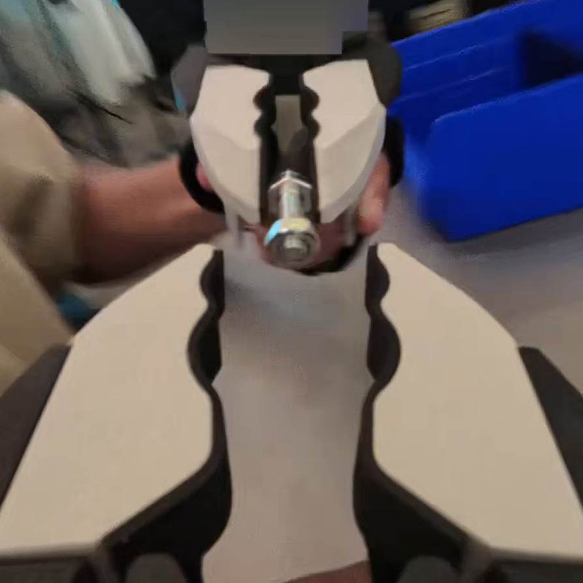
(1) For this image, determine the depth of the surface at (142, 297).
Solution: 10.5 cm
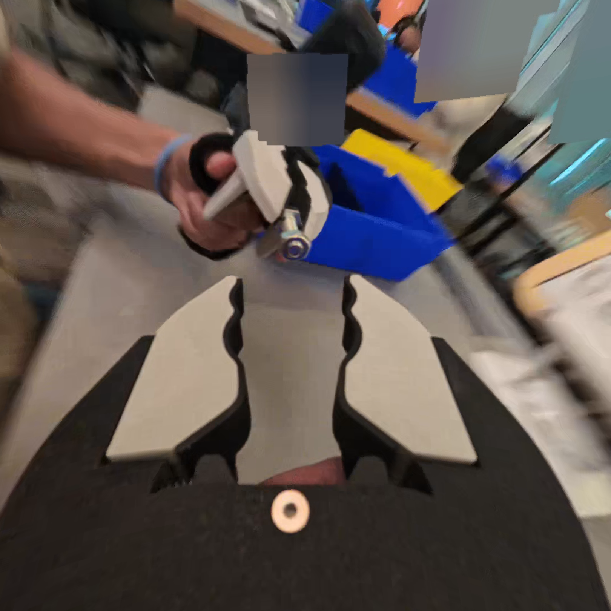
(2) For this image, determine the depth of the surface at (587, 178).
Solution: 441.3 cm
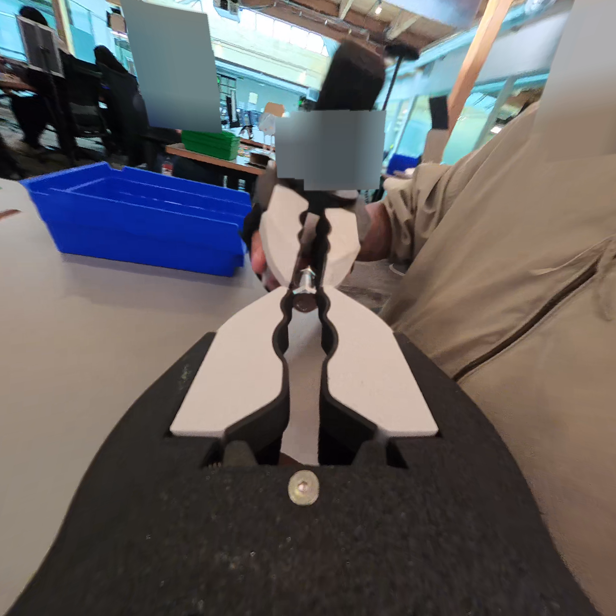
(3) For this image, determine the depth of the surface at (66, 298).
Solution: 33.0 cm
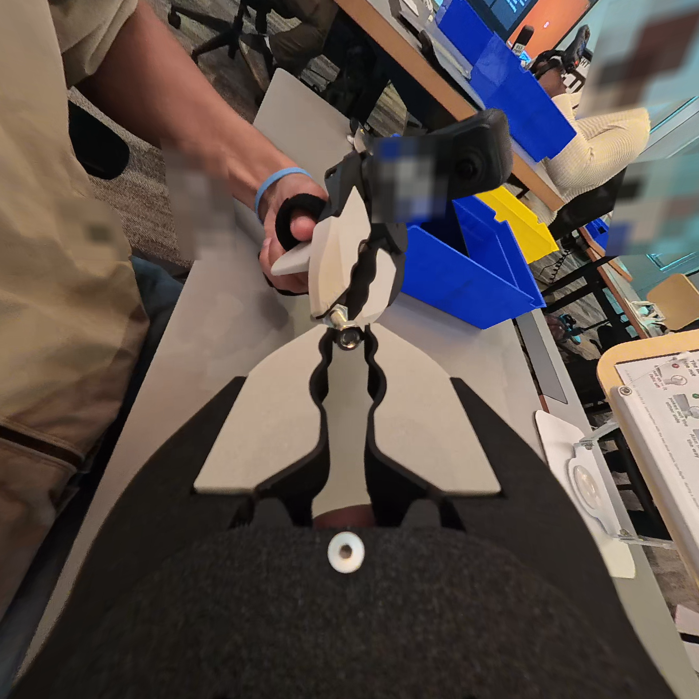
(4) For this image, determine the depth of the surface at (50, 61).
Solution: 18.3 cm
